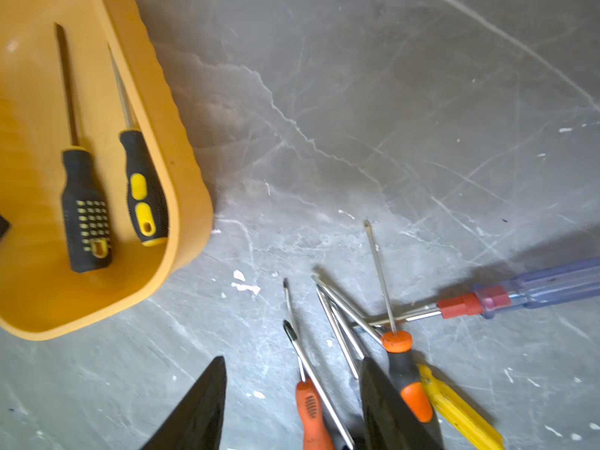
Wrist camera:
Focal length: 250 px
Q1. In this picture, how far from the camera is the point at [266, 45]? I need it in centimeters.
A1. Maybe 18.1 cm.

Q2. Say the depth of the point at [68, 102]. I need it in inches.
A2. Roughly 7.9 in.

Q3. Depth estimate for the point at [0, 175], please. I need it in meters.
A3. About 0.186 m.

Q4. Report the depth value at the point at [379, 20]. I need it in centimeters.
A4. Around 17.1 cm.

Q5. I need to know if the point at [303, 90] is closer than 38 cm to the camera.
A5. Yes.

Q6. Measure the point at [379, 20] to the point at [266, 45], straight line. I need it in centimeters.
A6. The distance is about 7.8 cm.

